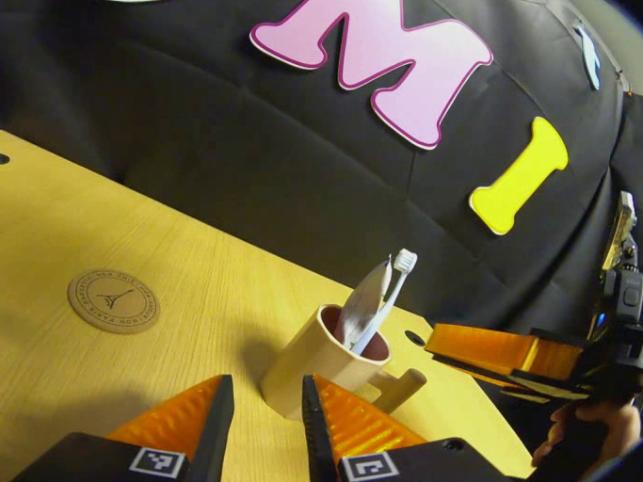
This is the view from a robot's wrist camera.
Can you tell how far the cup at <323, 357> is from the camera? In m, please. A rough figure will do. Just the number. 0.22
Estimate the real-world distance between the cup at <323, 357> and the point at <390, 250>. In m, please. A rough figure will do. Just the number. 0.41
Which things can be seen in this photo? Mug, toothbrush, whitish tube, coaster, letters, grippers, table
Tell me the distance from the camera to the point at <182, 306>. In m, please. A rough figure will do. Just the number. 0.28
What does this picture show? A robot gripper's view of a wooden table with a mug holding a toothbrush and a whitish tube, a round coaster, and a dark backdrop with colourful letters.
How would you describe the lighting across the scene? Bright table, dark backdrop
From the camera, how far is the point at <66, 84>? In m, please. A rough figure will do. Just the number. 0.29
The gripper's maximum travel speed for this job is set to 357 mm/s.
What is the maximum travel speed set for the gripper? 357 mm/s
